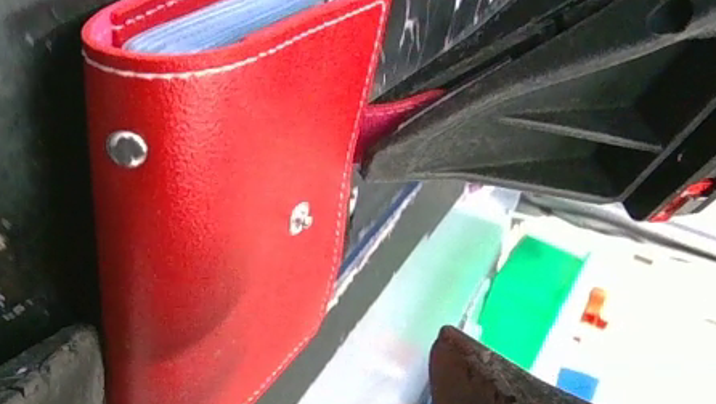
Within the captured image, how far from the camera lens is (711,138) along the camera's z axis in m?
0.192

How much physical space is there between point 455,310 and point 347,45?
53.4 centimetres

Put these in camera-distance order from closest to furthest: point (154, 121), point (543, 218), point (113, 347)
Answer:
point (154, 121)
point (113, 347)
point (543, 218)

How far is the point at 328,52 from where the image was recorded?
14.3 cm

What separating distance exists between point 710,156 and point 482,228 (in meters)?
0.423

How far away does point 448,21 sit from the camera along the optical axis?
0.304 metres

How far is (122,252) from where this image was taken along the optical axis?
124 millimetres

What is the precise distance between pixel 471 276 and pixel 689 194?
1.550 ft

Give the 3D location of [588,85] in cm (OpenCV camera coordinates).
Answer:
(5.9, -3.0, 19.0)

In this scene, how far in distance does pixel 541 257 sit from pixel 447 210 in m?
0.443

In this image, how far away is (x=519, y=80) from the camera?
179mm

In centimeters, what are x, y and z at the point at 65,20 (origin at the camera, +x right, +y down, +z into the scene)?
(-4.8, -3.0, 10.9)

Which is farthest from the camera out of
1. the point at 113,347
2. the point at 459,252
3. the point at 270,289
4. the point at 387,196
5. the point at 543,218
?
the point at 543,218

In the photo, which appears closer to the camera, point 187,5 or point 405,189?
point 187,5

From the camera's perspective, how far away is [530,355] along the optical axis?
2.694 feet

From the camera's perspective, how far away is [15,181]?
0.111 m

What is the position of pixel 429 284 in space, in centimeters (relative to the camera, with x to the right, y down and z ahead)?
(4.8, 5.7, 48.6)

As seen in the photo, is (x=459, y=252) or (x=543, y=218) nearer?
(x=459, y=252)

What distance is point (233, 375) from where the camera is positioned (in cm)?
16.5

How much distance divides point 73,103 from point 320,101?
0.171ft

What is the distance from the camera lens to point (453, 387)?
0.127 m

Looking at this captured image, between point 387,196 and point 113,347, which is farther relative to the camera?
point 387,196
